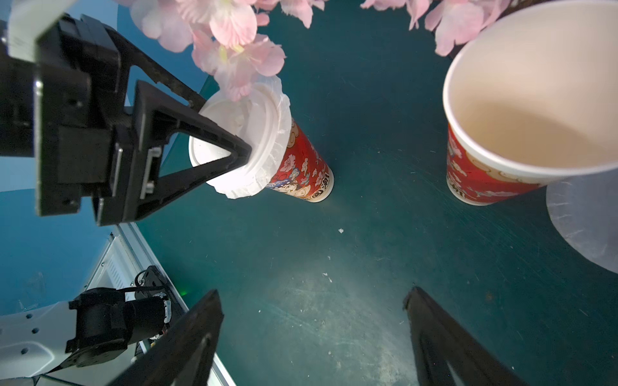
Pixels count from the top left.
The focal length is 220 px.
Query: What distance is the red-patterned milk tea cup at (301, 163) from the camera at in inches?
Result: 9.0
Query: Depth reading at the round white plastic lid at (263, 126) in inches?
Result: 6.6
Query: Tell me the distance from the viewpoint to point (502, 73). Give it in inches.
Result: 5.1
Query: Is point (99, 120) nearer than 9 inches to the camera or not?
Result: Yes.
